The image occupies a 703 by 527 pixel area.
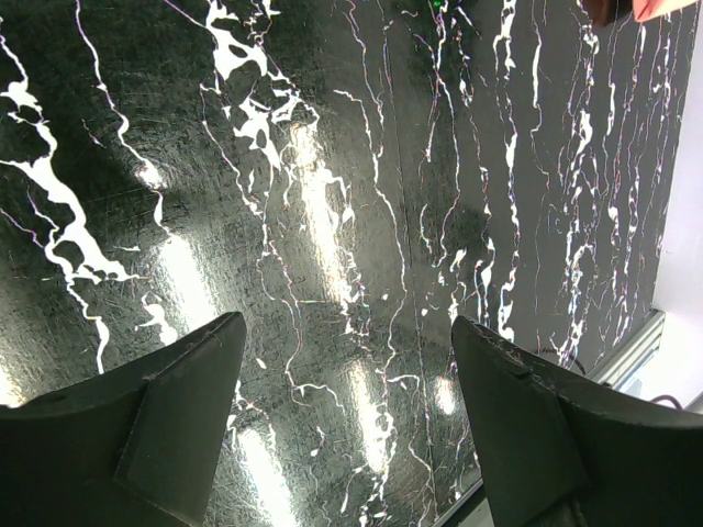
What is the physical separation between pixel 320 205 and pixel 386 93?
0.271 ft

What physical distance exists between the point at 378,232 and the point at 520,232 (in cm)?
17.7

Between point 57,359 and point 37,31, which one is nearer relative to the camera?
point 37,31

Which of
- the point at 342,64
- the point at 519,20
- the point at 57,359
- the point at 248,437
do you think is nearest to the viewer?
the point at 57,359

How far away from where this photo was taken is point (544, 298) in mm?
466

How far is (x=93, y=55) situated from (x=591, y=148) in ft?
1.465

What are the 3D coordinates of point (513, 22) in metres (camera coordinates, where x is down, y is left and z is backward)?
(-0.186, -0.122, -0.322)

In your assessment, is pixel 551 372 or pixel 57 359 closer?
pixel 551 372

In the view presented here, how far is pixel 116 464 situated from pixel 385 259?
0.812 ft

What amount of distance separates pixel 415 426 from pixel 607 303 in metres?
0.365

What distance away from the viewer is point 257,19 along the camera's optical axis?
21.0 centimetres

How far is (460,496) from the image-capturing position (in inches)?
18.59

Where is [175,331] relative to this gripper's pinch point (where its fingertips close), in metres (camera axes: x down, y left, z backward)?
(0.014, 0.093, -0.077)

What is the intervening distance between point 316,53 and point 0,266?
7.15 inches

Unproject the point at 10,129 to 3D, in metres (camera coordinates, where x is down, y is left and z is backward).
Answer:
(-0.054, 0.134, -0.166)

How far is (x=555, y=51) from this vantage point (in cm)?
36.3

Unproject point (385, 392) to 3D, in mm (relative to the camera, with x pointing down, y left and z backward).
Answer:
(101, -26, -344)

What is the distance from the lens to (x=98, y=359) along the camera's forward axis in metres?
0.207

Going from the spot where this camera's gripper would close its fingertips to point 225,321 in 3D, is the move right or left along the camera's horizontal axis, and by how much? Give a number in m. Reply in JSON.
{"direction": "left", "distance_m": 0.036}

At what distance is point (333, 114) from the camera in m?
0.250

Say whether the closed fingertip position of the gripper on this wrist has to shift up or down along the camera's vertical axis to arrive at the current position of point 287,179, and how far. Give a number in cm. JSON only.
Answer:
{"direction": "up", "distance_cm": 6.9}

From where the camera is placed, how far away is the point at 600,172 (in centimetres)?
46.9

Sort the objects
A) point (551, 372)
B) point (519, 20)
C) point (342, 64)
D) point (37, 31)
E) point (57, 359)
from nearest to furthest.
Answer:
1. point (551, 372)
2. point (37, 31)
3. point (57, 359)
4. point (342, 64)
5. point (519, 20)

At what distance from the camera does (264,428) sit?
280 millimetres

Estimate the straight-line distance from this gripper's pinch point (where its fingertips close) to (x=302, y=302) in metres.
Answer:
0.126

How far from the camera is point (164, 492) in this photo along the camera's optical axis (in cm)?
8.6
